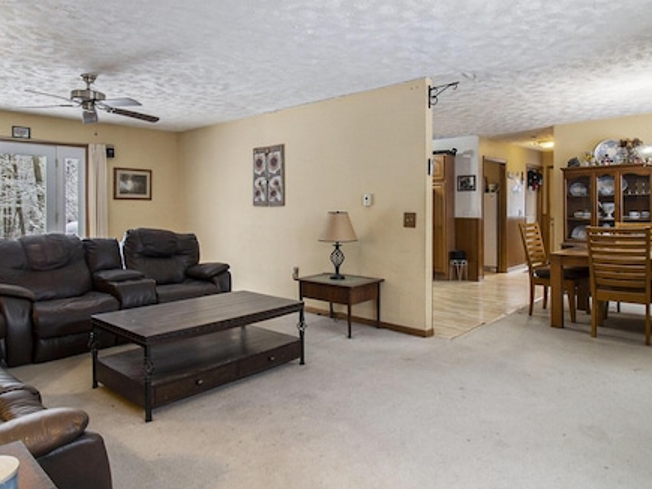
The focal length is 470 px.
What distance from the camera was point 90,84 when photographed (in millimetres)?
4319

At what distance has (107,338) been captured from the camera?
13.0ft

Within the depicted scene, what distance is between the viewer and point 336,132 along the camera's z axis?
501 centimetres

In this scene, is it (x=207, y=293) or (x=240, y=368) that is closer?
(x=240, y=368)

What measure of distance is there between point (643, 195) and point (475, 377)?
13.9ft

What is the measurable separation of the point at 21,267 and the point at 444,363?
3.64 meters

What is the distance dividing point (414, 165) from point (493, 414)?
2352mm

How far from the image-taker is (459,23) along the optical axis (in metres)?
2.97

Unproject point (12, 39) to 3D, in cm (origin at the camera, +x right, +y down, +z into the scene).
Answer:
(-219, -144, 334)

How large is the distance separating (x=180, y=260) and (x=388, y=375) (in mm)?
2855

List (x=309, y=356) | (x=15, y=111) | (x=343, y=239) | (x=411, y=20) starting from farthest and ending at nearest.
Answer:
1. (x=15, y=111)
2. (x=343, y=239)
3. (x=309, y=356)
4. (x=411, y=20)

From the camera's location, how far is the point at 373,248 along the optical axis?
4.76 m

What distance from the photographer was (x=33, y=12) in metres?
2.88

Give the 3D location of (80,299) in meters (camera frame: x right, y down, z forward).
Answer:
(-2.10, 0.46, 4.12)

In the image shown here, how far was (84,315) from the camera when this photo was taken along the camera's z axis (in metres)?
3.88

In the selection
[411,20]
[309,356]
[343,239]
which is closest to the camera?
[411,20]

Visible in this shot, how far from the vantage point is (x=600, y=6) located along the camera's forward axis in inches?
107

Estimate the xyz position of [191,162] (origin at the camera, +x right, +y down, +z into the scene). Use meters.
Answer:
(-2.03, -1.24, 7.16)

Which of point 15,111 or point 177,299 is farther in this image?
point 15,111

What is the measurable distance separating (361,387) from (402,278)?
158cm

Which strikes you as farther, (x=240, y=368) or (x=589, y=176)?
(x=589, y=176)

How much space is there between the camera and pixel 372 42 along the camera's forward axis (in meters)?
3.32

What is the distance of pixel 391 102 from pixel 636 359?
9.76 feet
